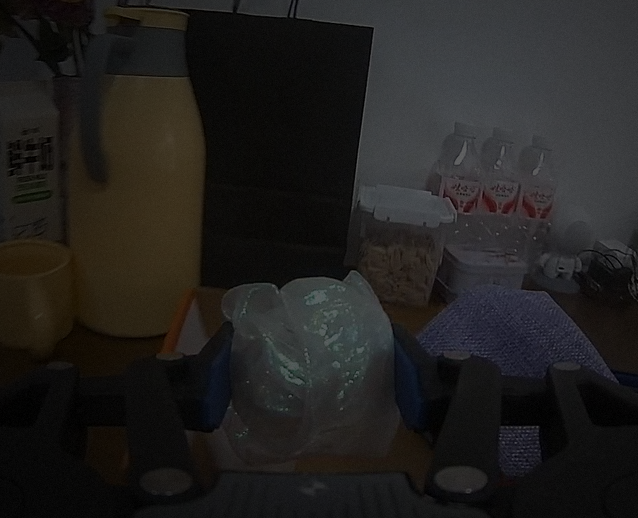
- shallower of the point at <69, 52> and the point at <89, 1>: The point at <89, 1>
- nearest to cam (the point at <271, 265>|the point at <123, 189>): The point at <123, 189>
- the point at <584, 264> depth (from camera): 734 mm
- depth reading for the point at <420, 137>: 678 mm
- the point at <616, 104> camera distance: 683 mm
